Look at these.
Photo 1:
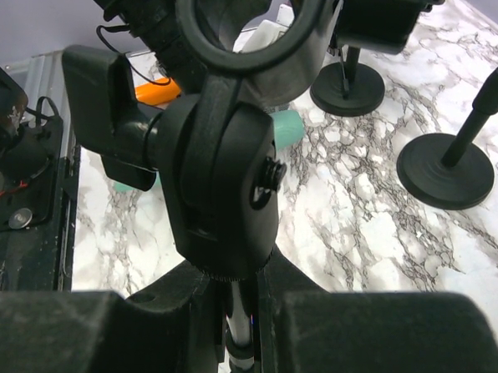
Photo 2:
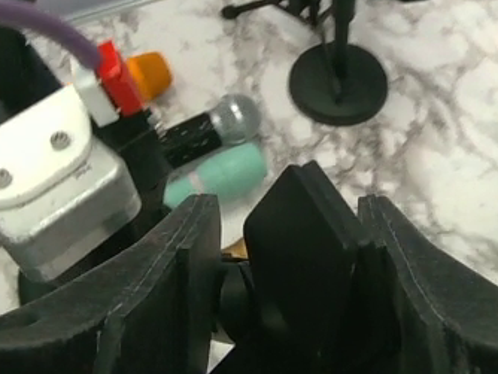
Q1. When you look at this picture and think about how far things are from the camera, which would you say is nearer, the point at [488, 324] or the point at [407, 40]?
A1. The point at [488, 324], it seems.

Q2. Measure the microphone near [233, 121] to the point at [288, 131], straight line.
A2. They're about 69 millimeters apart.

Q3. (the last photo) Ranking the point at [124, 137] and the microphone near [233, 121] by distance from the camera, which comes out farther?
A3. My answer is the microphone near [233, 121].

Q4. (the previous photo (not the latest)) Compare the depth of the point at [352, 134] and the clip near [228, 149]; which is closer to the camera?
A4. It looks like the clip near [228, 149] is nearer.

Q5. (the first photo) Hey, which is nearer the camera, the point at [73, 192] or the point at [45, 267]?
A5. The closer one is the point at [45, 267].

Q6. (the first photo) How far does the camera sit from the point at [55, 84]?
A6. About 588 millimeters from the camera.

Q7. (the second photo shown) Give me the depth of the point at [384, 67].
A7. Looks like 624 millimeters.

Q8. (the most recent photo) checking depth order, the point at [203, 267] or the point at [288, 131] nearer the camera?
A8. The point at [203, 267] is nearer.

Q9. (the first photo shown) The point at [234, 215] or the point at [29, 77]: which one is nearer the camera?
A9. That's the point at [234, 215].

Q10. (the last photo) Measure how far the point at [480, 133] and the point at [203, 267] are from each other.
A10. It comes to 536 millimeters.

